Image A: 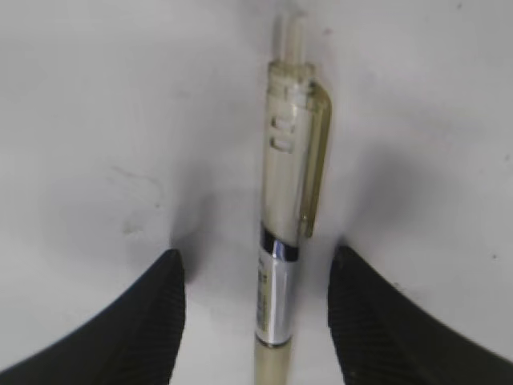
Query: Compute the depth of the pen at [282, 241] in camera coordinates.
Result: 103 mm
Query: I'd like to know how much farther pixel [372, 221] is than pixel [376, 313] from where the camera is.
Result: 28 mm
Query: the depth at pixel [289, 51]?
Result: 89 mm
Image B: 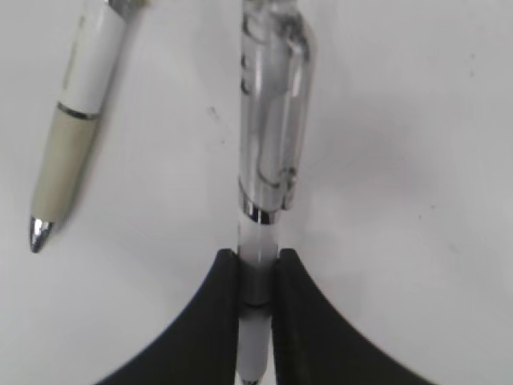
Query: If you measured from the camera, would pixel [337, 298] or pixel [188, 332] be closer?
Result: pixel [188, 332]
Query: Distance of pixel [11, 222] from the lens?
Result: 142 mm
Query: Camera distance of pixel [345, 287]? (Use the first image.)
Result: 101 mm
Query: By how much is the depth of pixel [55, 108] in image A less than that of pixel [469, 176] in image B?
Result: 29 mm
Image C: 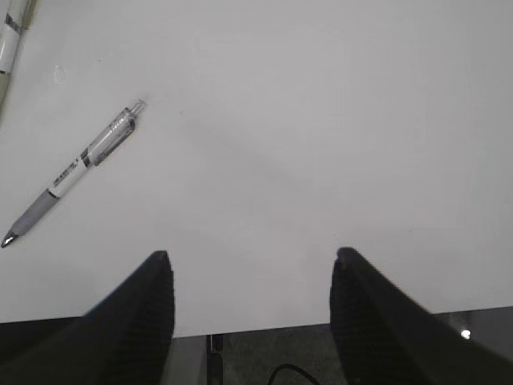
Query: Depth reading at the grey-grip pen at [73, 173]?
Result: 307 mm
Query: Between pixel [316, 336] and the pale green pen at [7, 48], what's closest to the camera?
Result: the pale green pen at [7, 48]
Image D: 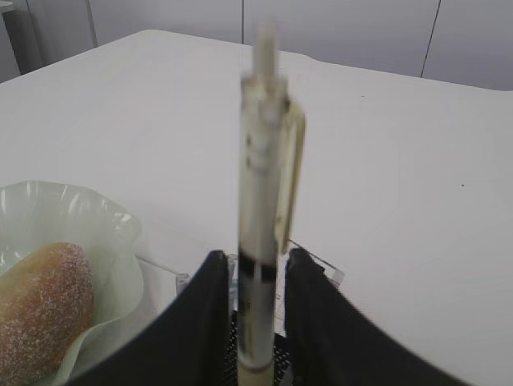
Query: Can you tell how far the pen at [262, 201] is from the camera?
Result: 100 mm
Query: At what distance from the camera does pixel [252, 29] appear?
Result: 891 mm
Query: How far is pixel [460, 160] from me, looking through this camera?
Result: 499 mm
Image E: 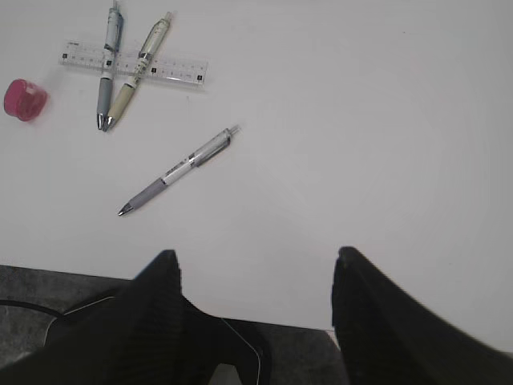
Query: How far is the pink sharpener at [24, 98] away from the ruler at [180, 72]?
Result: 159 mm
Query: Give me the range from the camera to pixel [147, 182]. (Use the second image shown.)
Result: 134 mm
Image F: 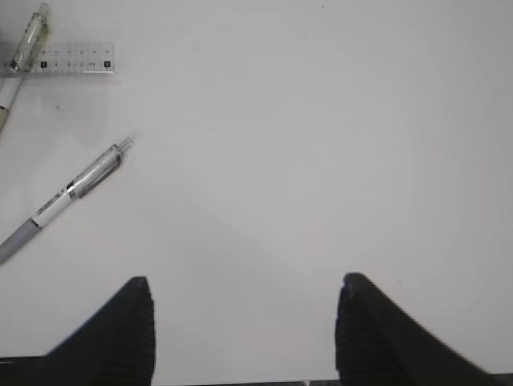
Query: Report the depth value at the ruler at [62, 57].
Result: 393 mm
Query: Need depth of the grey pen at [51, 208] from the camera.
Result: 364 mm
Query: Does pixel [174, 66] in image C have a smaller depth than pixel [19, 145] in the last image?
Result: yes
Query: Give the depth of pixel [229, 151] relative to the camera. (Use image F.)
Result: 391 mm
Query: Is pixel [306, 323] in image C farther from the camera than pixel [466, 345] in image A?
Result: yes
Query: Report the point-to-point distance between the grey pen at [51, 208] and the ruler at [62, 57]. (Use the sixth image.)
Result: 127 mm
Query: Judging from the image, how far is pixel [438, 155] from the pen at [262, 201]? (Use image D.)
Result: 470 mm
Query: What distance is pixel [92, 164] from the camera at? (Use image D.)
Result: 482 mm
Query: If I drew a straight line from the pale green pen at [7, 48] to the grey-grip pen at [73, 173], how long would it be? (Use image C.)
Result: 99 mm
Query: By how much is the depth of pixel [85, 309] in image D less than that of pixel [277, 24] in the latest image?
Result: 133 mm
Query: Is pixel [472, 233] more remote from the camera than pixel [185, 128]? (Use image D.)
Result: no
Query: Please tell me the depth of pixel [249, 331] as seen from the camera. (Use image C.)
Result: 347 mm
